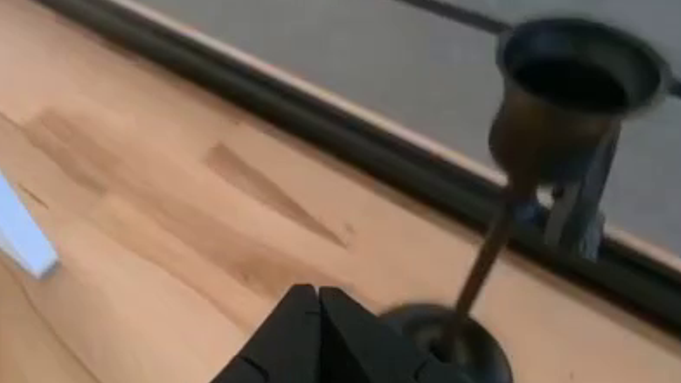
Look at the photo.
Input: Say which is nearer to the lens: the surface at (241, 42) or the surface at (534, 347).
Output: the surface at (534, 347)
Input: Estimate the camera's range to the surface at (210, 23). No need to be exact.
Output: 72 inches
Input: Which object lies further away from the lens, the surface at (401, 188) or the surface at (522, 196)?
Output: the surface at (401, 188)
